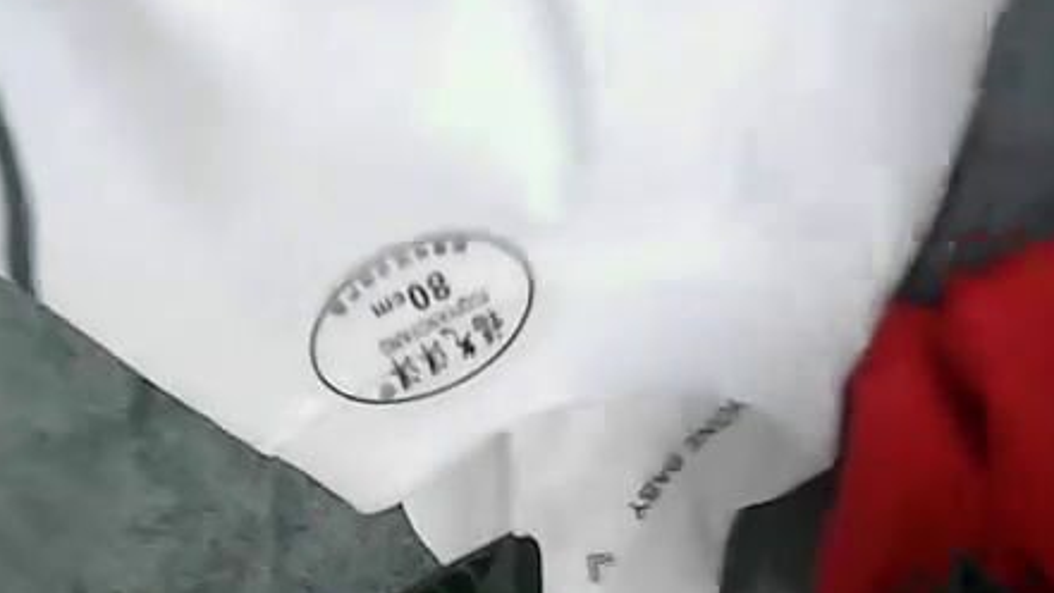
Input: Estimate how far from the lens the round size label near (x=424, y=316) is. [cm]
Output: 17.9 cm
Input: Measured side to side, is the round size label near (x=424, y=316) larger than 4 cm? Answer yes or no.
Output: no
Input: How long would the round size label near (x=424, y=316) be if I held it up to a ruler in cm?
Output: 3.9 cm
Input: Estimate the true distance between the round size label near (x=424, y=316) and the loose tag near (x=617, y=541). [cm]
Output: 5.0 cm
